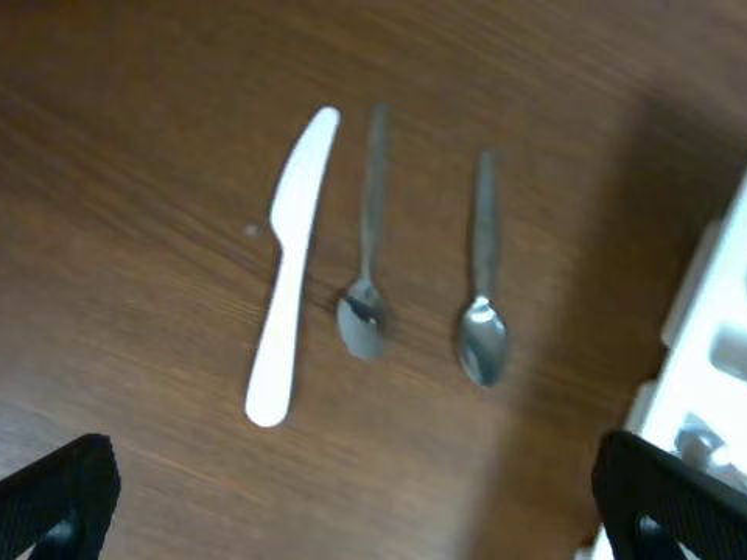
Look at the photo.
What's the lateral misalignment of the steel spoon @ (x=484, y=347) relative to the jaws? 7.0 cm to the right
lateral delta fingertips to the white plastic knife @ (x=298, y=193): 3.3 cm to the left
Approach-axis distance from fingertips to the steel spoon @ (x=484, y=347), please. approx. 16.7 cm
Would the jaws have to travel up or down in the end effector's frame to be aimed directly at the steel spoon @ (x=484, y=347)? down
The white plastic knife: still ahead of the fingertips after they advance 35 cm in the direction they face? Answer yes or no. no
